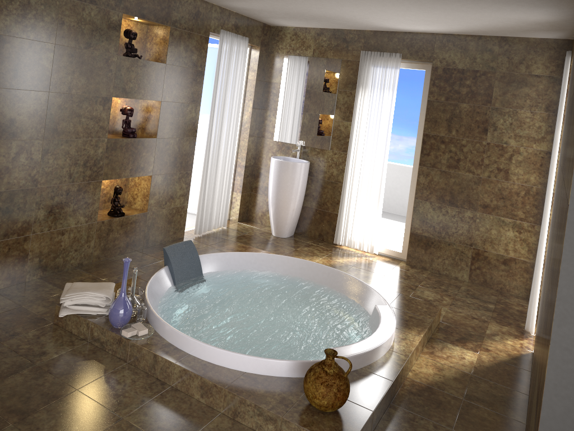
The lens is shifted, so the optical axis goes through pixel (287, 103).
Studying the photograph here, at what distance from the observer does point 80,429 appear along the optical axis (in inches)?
86.3

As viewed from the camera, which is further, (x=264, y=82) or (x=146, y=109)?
(x=264, y=82)

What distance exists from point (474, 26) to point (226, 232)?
344 cm

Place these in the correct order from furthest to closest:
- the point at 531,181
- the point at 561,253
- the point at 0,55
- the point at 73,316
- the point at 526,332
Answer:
the point at 531,181 → the point at 526,332 → the point at 0,55 → the point at 73,316 → the point at 561,253

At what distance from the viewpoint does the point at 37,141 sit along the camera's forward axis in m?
3.57

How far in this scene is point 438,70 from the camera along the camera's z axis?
5.14 meters

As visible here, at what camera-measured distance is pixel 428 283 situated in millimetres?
4698

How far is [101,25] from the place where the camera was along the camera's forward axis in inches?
155

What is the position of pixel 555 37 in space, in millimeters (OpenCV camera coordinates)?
(2546, -626, 4598)

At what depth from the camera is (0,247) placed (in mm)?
3415

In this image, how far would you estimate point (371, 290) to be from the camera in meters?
3.80

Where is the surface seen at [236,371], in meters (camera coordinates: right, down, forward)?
(-0.27, 1.43, 2.59)

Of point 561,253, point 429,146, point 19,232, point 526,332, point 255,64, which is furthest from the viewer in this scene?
point 255,64

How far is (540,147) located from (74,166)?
165 inches

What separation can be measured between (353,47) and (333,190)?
1.67m

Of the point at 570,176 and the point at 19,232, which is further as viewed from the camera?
the point at 19,232

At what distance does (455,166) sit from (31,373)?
13.2 ft

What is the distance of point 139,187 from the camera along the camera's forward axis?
15.4 feet

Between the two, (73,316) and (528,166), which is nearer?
(73,316)

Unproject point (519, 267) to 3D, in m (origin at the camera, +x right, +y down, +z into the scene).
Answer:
(2.25, 1.58, 4.67)

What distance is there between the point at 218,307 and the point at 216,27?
2899 mm

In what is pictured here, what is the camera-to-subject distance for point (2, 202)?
3.39 metres

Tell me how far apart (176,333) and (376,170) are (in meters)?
3.14
